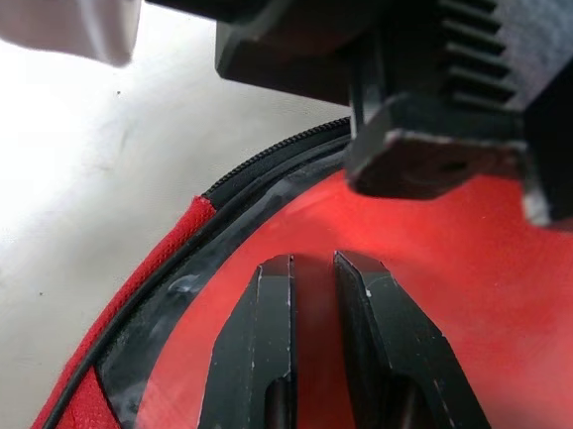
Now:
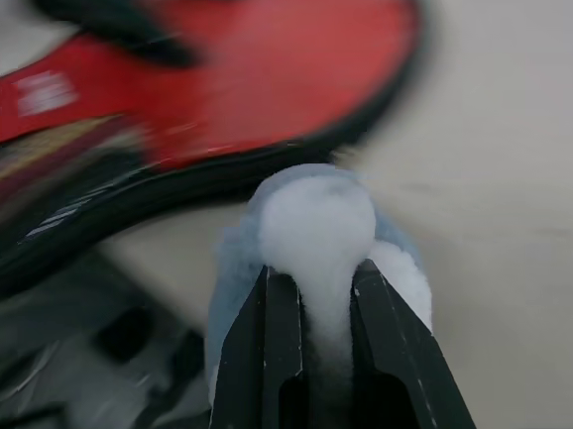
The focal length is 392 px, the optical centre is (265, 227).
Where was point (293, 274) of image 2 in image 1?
moved
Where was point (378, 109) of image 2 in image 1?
out of view
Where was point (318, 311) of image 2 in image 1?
moved
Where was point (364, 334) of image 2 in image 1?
on the gripper
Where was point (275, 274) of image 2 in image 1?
on the gripper
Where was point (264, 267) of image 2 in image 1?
on the gripper
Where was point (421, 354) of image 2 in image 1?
on the gripper
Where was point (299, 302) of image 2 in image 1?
on the gripper
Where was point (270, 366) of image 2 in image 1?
on the gripper
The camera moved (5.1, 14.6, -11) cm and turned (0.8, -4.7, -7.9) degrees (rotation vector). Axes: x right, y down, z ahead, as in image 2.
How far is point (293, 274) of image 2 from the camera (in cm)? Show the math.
In image 1: it moved, so can't triangulate
Depth by eye ≈ 7.6 cm
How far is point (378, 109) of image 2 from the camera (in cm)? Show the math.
In image 1: out of view, so can't triangulate
Depth by eye ≈ 18.0 cm
